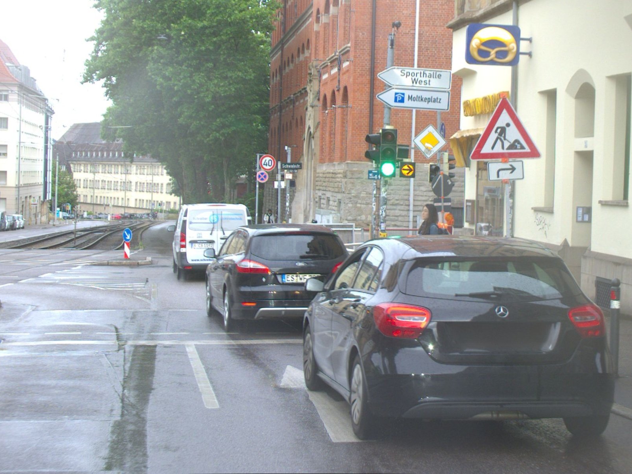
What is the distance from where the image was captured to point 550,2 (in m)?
22.4

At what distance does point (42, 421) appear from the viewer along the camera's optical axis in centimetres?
1023

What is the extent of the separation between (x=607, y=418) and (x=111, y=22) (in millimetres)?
73527

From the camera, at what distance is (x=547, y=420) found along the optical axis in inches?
344

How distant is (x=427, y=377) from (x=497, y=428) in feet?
1.89

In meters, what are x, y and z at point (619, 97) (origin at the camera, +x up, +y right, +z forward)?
(1.93, 4.22, 18.89)

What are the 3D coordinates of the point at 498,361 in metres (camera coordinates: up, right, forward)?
(-0.79, 1.17, 8.69)

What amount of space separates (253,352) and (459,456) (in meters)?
7.02

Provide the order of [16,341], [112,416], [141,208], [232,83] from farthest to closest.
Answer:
[232,83] > [141,208] > [16,341] > [112,416]

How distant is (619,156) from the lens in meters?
18.9

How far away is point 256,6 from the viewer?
71.7 m

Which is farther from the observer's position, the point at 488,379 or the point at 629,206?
the point at 629,206

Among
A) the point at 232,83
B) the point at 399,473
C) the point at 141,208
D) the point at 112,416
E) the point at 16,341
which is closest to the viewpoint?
the point at 399,473

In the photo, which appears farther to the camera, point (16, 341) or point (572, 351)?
point (16, 341)

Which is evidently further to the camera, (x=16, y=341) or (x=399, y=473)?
(x=16, y=341)

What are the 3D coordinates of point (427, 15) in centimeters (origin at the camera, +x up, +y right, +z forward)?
(797, 404, 4907)

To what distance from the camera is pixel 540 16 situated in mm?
22999

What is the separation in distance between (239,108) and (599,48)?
5467cm

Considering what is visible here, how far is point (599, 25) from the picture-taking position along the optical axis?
19791 millimetres

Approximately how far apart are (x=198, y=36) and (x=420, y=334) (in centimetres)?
6409

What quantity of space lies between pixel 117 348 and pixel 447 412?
27.3 feet

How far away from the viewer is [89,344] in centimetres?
1661

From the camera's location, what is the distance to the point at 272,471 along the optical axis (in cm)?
837
